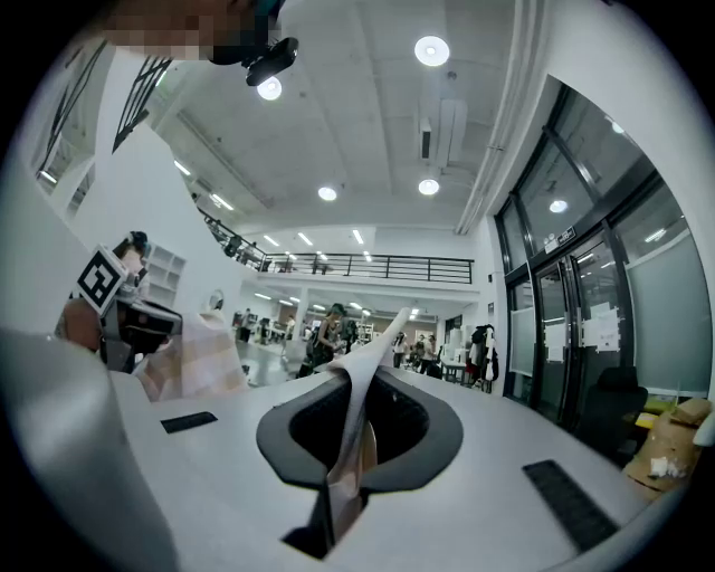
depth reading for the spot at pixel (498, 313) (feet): 10.1
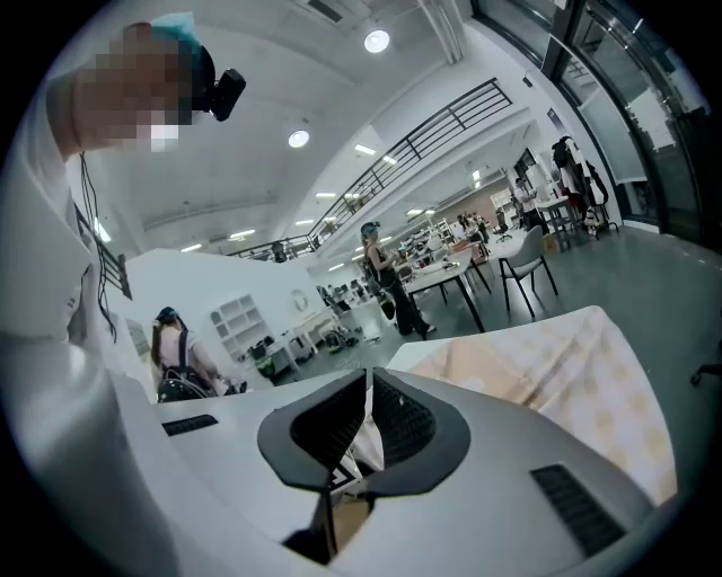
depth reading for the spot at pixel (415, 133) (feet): 10.7
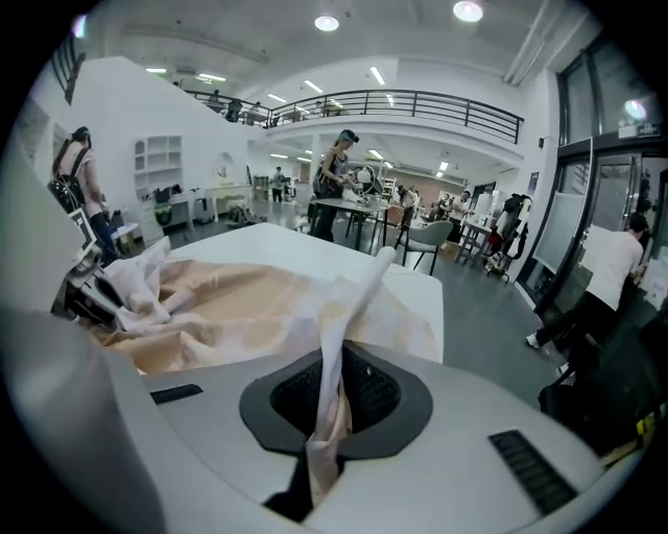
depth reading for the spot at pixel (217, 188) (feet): 8.6
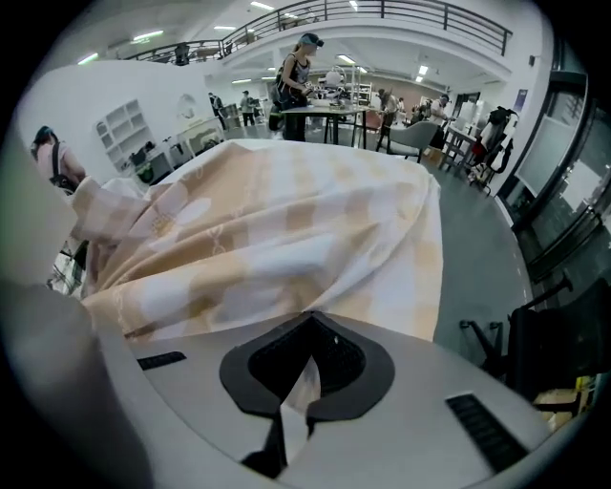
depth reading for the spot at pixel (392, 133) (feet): 3.3
